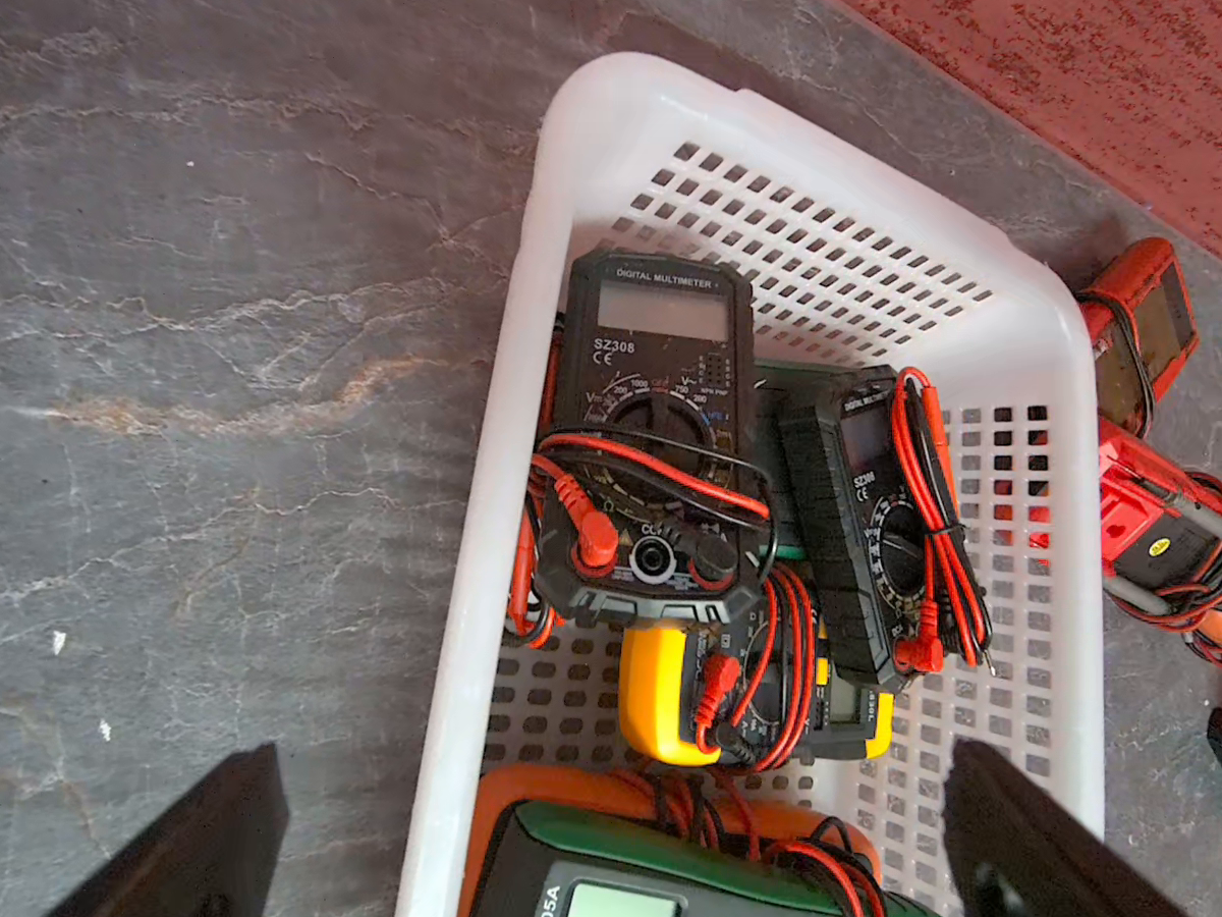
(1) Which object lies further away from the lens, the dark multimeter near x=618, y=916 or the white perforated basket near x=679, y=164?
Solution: The white perforated basket
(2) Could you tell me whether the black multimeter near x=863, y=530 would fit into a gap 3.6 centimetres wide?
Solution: No
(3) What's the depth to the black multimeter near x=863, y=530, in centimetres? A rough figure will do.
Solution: 27 centimetres
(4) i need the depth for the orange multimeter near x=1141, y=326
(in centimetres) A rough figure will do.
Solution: 45 centimetres
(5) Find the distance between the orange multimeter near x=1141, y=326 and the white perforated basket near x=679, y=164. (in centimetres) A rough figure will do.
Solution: 39 centimetres
